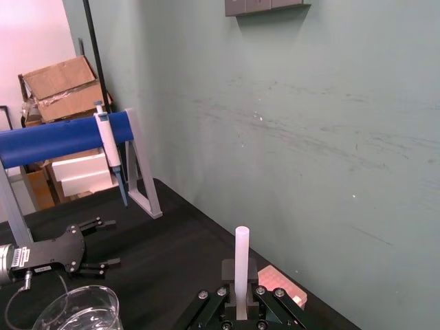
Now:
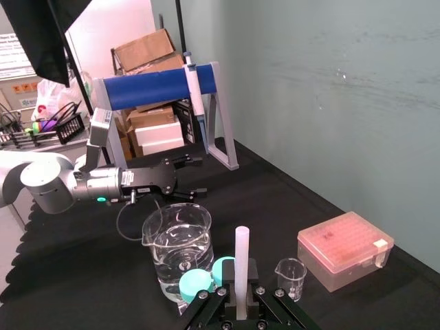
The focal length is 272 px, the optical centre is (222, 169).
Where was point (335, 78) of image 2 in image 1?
[253, 119]
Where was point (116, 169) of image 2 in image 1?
[5, 248]
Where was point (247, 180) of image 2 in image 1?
[170, 230]
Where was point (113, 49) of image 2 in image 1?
[21, 76]
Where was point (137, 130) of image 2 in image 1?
[54, 164]
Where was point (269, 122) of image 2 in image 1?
[196, 156]
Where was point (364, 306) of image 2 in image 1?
out of view
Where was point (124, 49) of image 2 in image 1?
[35, 75]
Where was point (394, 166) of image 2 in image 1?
[309, 202]
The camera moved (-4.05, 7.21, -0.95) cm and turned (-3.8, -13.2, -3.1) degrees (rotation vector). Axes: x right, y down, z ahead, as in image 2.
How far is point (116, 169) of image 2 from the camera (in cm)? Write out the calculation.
Same point in image 1: (5, 248)
Lens distortion: small
Without the rotation = (5, 248) rotated by (3.8, 13.2, 3.1) degrees = (92, 211)
Disparity in y = 211 - 169 = 42 px
Pixels from centre = 211 - 169 = 42 px
Depth = (focal length × move down - pixels from centre × move ahead) / disparity = (272 × 7.21 - 42 × (-0.95)) / 42 = (1961.12 - (-39.9)) / 42 = 2001.02 / 42 = 47.6 cm
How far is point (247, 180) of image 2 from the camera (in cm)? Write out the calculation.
Same point in image 1: (170, 230)
Lens distortion: small
Without the rotation = (170, 230) rotated by (3.8, 13.2, 3.1) degrees = (231, 209)
Disparity in y = 209 - 180 = 29 px
Pixels from centre = 209 - 169 = 40 px
Depth = (focal length × move down - pixels from centre × move ahead) / disparity = (272 × 7.21 - 40 × (-0.95)) / 29 = (1961.12 - (-38)) / 29 = 1999.12 / 29 = 68.9 cm
